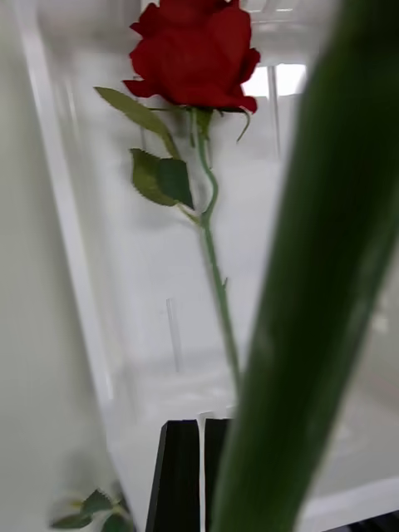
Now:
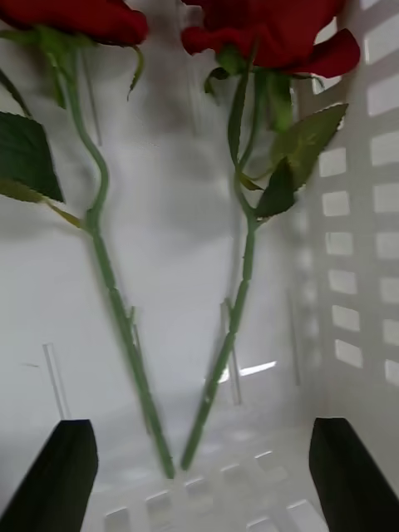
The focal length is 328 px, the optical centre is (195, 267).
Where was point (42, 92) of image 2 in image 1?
[179, 135]
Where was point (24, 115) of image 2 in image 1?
[168, 151]
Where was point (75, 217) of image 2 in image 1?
[194, 217]
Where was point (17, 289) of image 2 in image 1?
[155, 262]
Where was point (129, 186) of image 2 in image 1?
[229, 196]
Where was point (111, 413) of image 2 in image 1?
[206, 348]
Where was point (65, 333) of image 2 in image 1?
[182, 292]
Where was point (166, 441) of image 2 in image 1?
[241, 371]
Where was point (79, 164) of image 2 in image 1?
[198, 181]
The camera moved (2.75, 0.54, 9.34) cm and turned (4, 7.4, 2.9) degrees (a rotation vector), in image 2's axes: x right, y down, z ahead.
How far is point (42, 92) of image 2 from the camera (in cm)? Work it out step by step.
In image 1: (179, 135)
Lens distortion: small
Without the rotation = (179, 135) rotated by (-4, -7.4, -2.9) degrees = (131, 161)
Disparity in x = 131 − 42 = 89 px
Pixels from centre = 131 − 195 = -64 px
Depth = (focal length × move right − pixels from centre × move ahead) ÷ disparity = (328 × 2.75 − (-64) × 9.34) ÷ 89 = (902 − (-597.76)) ÷ 89 = 1499.76 ÷ 89 = 16.9 cm
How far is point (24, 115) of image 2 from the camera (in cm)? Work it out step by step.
In image 1: (168, 151)
Lens distortion: small
Without the rotation = (168, 151) rotated by (-4, -7.4, -2.9) degrees = (120, 177)
Disparity in x = 120 − 24 = 96 px
Pixels from centre = 120 − 195 = -75 px
Depth = (focal length × move right − pixels from centre × move ahead) ÷ disparity = (328 × 2.75 − (-75) × 9.34) ÷ 96 = (902 − (-700.5)) ÷ 96 = 1602.5 ÷ 96 = 16.7 cm
